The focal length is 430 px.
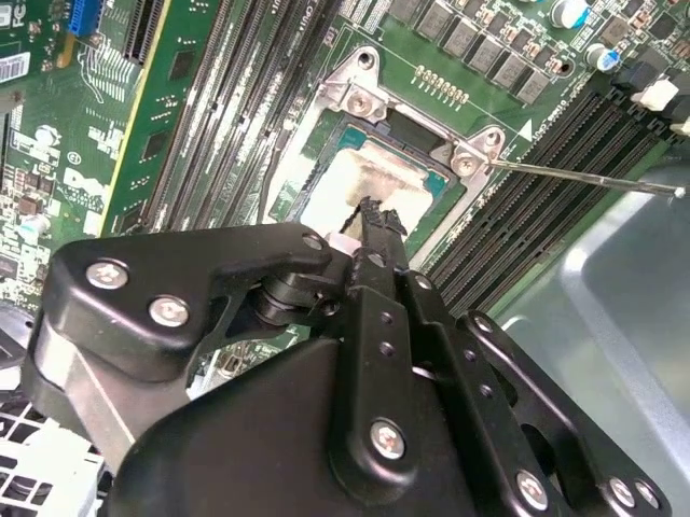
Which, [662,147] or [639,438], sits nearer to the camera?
[639,438]

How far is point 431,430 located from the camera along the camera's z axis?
0.078 metres

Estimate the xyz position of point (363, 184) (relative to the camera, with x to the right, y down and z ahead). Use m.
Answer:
(0.008, -0.028, 0.165)

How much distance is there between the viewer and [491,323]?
122mm

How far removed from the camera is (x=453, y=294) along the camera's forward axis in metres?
0.203

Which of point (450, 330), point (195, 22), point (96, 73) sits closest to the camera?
point (450, 330)

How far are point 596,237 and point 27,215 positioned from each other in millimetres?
246

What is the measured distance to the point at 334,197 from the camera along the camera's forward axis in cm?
16.8

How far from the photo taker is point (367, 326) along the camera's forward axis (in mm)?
85

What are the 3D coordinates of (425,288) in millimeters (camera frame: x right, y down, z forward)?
(24, 9, 127)

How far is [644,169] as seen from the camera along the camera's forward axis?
16.7 cm

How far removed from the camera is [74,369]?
0.218 ft

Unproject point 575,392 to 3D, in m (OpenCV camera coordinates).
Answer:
(0.087, 0.051, 0.160)

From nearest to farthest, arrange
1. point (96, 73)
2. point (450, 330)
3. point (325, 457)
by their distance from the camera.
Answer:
1. point (325, 457)
2. point (450, 330)
3. point (96, 73)

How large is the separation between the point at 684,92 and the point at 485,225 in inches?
3.07

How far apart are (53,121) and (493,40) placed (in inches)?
6.32

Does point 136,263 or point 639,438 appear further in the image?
point 639,438

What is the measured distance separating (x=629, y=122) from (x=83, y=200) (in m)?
0.217

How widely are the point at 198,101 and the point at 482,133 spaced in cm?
10.4

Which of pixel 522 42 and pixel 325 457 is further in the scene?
pixel 522 42

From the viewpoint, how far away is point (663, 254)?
15.4 cm

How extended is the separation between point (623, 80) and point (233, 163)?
0.451 ft

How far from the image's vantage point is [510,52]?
14.1 cm
